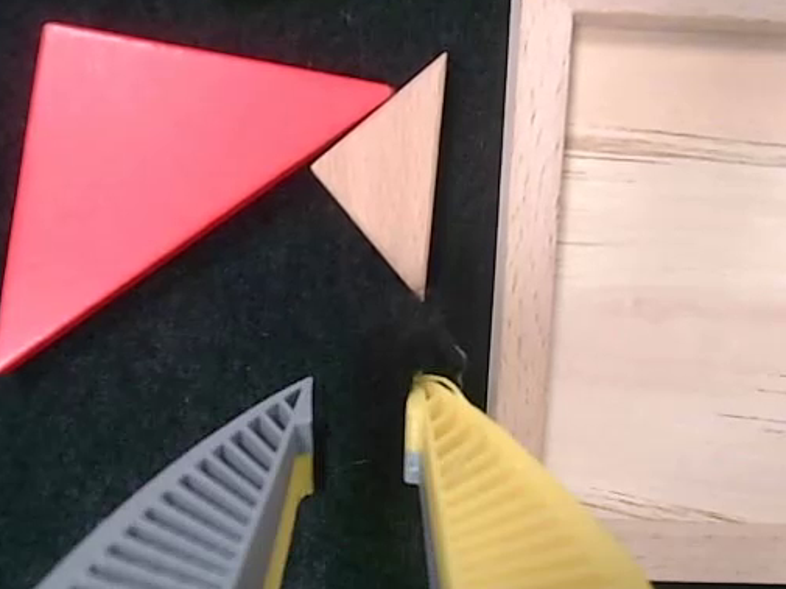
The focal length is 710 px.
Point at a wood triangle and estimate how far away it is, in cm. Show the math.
Pixel: (391, 179)
Opposite edges: (312, 164), (436, 175)
Size in pixels = √((436 − 312)² + (175 − 164)²) = 124 px
Real size ≈ 2.4 cm
Distance from the camera = focal length × real size ÷ size in pixels = 710 × 2.4 ÷ 124 = 13.7 cm
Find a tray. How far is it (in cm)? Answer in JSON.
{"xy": [531, 209], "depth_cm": 14.1}
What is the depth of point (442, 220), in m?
0.145
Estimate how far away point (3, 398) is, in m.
0.143
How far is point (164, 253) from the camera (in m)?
0.133
